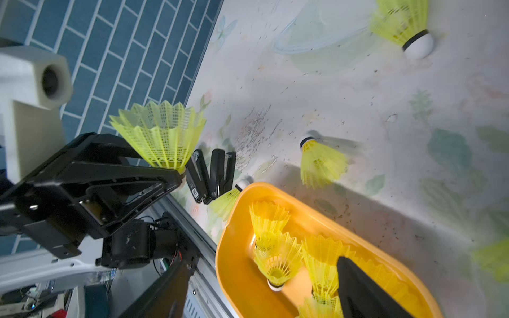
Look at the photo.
Input: To get the shuttlecock near <160, 135> more centred, should the arm rotate the camera a bit left?
Output: yes
Input: Could a small rightward step, from the camera's view, help line the gripper up with the shuttlecock near <160, 135>?
Output: no
